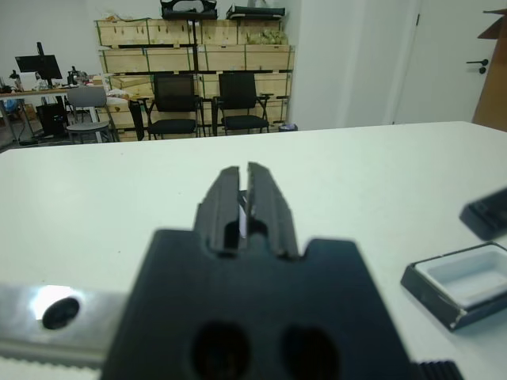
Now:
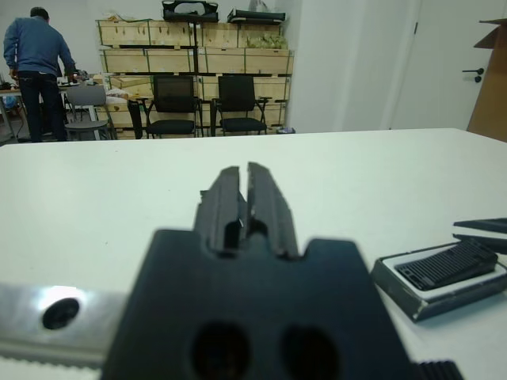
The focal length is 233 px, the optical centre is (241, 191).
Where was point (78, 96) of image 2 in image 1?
[79, 98]
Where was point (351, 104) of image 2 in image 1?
[353, 99]
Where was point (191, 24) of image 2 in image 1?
[190, 22]
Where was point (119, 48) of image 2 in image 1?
[118, 48]
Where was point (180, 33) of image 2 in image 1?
[179, 31]
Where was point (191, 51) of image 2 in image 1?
[190, 49]
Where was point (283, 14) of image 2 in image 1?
[282, 9]
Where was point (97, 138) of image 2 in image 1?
[98, 139]
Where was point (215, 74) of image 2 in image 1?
[216, 72]
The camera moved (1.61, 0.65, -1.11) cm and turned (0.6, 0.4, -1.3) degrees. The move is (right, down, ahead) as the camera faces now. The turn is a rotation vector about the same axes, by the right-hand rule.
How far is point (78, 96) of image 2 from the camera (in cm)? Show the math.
Same point in image 1: (79, 98)
Lens distortion: small
Without the rotation = (79, 98) rotated by (-0.6, -0.4, 1.3) degrees = (79, 97)
Disparity in x = 79 - 78 = 1 px, too small to triangulate
Estimated depth ≈ 234.7 cm
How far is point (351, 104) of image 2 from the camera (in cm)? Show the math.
Same point in image 1: (353, 99)
Lens distortion: small
Without the rotation = (353, 99) rotated by (-0.6, -0.4, 1.3) degrees = (353, 105)
Disparity in x = 353 - 351 = 2 px, too small to triangulate
Estimated depth ≈ 251.8 cm
